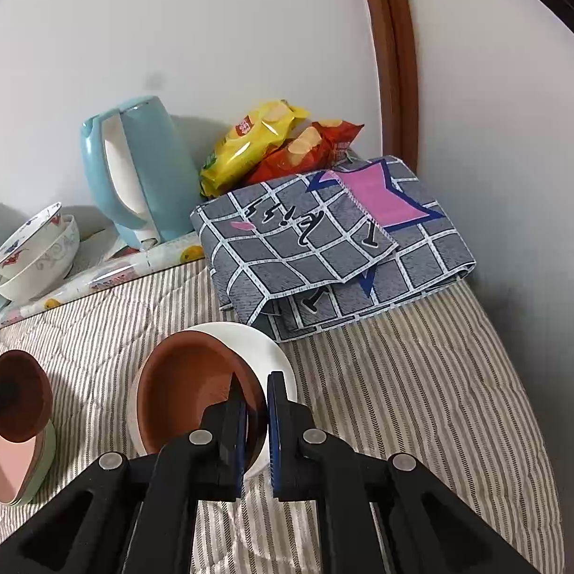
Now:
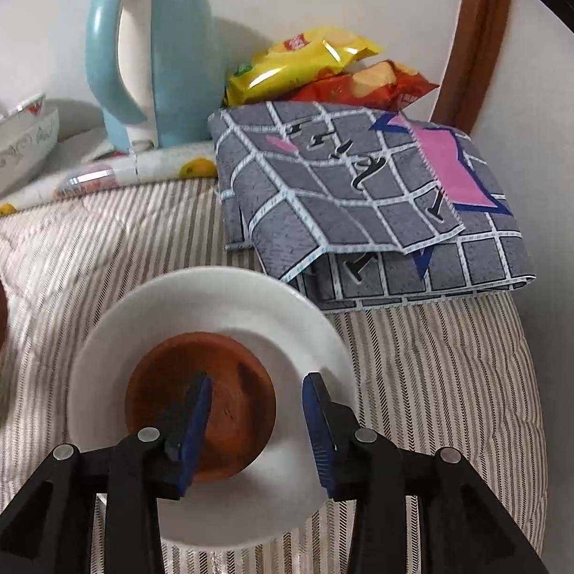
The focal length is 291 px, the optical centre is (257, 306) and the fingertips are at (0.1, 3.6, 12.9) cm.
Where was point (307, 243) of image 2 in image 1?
[257, 296]
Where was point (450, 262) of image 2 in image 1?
[392, 275]
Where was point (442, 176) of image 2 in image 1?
[372, 209]
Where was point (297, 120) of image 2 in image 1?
[252, 203]
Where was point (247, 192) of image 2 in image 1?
[221, 269]
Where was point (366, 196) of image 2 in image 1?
[310, 247]
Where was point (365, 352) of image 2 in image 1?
[327, 363]
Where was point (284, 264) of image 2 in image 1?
[248, 313]
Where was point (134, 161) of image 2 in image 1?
[146, 256]
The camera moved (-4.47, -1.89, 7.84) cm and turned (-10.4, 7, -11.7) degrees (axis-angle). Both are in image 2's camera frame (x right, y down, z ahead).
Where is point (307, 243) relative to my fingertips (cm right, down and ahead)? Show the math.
Same point in image 1: (257, 296)
Lens distortion: small
Without the rotation = (257, 296) rotated by (10.4, -7, 11.7) degrees = (229, 239)
Disparity in x = 229 - 307 = -78 px
Pixels from centre = 229 - 257 = -28 px
Depth = (focal length * move right - pixels from centre * move ahead) / disparity = (291 * (-4.47) - (-28) * 7.84) / (-78) = (-1300.77 - (-219.52)) / (-78) = -1081.25 / (-78) = 13.9 cm
Right of the camera = (x - centre x) * depth / focal length = (307 - 257) * 13.9 / 291 = 2.4 cm
Down from the camera = (y - centre y) * depth / focal length = (243 - 306) * 13.9 / 291 = -3.0 cm
Offset = (right, down, depth) - fingertips = (2.4, -3.0, 13.9) - (0.1, 3.6, 12.9) = (2.3, -6.6, 1.0) cm
If I closed now, would that point be between the fingertips? no
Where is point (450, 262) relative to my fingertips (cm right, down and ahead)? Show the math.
Same point in image 1: (392, 275)
Lens distortion: too large to triangulate
Depth ≈ 19.2 cm
Right of the camera ≈ 15.3 cm
Down from the camera ≈ -3.5 cm
Offset = (right, down, depth) - fingertips = (15.3, -3.5, 19.2) - (0.1, 3.6, 12.9) = (15.2, -7.1, 6.3) cm
If I closed now, would that point be between the fingertips? no
